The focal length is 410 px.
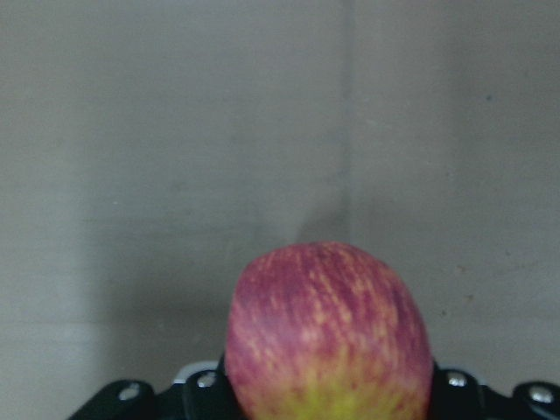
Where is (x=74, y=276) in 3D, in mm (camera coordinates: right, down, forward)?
(-98, 30, 188)

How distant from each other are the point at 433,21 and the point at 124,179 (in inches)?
5.83

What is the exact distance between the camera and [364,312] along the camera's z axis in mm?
108

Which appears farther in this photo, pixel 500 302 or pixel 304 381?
pixel 500 302

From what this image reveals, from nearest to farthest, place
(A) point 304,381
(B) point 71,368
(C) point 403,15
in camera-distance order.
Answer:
(A) point 304,381, (C) point 403,15, (B) point 71,368

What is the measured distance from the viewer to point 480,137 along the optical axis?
0.17 metres

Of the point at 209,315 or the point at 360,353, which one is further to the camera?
the point at 209,315

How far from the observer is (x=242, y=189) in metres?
0.18

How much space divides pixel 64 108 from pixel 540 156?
207mm

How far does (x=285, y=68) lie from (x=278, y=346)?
0.12m

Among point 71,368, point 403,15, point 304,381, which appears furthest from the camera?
point 71,368

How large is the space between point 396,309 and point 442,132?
93mm

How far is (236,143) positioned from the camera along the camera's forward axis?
17.8cm

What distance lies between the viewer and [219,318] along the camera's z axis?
18.8 cm

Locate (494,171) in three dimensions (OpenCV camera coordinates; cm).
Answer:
(9.0, -1.7, 17.7)

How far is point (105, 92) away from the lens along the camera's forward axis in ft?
0.58

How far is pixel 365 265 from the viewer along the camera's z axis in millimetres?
122

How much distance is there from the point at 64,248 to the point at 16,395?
79mm

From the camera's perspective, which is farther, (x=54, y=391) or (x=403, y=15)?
(x=54, y=391)

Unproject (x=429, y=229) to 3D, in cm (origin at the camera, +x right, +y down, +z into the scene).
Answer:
(6.3, 0.9, 18.1)

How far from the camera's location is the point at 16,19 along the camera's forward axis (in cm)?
17.4

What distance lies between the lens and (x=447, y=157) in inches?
6.95

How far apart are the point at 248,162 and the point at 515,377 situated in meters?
0.16
